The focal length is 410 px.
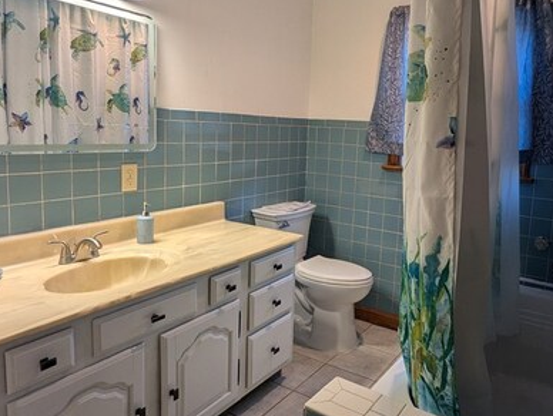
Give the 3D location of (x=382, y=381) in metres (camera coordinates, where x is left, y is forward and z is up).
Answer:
(-0.36, 1.35, -0.56)

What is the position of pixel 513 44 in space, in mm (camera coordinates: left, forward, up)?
(-980, 1520, 674)

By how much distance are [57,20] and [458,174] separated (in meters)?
1.57

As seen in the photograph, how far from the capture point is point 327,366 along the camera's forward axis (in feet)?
7.75

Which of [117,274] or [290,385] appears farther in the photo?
[290,385]

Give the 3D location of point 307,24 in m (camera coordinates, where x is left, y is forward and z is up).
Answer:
(-0.22, 2.77, 1.29)

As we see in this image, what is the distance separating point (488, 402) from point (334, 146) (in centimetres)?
197

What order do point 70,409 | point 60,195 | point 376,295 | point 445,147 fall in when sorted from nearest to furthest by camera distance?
point 445,147 → point 70,409 → point 60,195 → point 376,295

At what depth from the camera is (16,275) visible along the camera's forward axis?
1.53m

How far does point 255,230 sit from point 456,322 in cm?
122

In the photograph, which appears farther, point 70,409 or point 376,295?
point 376,295

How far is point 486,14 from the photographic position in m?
1.24

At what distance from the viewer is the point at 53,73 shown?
1657mm

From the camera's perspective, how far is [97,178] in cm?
184

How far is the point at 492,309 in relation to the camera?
151cm

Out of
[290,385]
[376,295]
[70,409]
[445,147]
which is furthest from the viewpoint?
[376,295]

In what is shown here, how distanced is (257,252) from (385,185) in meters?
1.21

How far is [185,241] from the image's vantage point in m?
1.96

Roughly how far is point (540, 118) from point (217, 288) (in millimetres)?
1841

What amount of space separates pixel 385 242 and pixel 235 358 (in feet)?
4.28

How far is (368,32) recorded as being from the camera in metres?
2.57

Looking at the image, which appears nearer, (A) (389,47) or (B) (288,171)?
(A) (389,47)

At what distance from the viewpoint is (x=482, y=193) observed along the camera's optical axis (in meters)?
1.07
